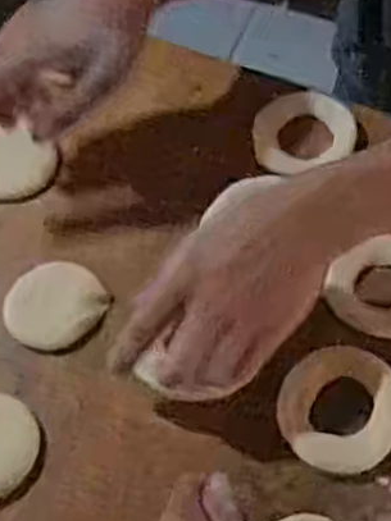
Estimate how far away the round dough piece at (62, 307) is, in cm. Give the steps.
Edges: (2, 306), (110, 306)
True span ≈ 7.2 cm
Apparent span = 110 - 2 = 108 px
Focal length ≈ 900 px
Depth = focal length * true span / apparent span = 900 * 7.2 / 108 = 60.0 cm
